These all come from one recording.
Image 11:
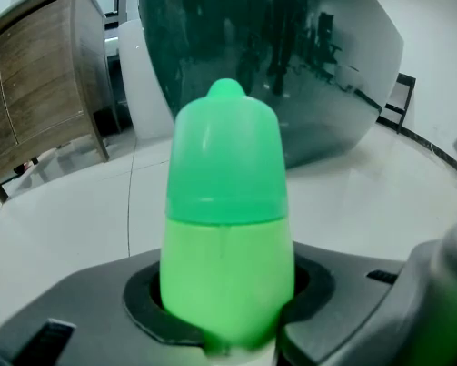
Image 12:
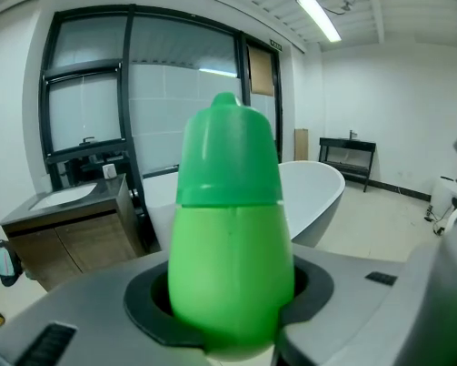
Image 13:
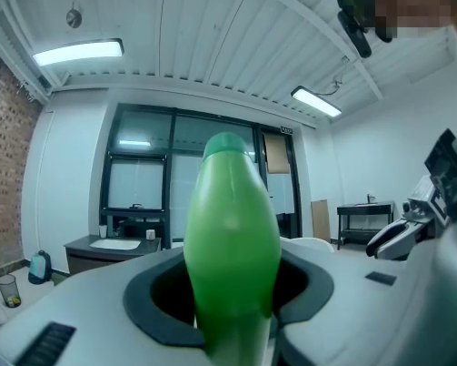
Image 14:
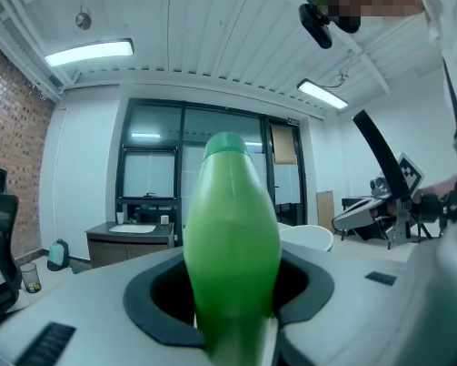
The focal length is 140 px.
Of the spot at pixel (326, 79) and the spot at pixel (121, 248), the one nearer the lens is the spot at pixel (121, 248).
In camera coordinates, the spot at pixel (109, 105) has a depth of 55.2 inches.
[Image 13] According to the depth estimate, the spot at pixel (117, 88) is 53.4 inches from the camera.
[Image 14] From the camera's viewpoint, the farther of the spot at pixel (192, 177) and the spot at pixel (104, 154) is the spot at pixel (192, 177).
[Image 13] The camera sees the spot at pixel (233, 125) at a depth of 96.4 inches.
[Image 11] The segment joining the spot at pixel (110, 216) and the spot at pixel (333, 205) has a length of 20.6 inches.
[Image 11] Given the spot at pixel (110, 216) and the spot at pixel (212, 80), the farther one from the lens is the spot at pixel (110, 216).
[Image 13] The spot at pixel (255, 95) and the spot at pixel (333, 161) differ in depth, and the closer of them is the spot at pixel (255, 95).
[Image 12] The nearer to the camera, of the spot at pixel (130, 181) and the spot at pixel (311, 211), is the spot at pixel (311, 211).
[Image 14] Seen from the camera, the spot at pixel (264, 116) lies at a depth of 100.6 inches.
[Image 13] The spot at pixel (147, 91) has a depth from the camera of 60.8 inches.
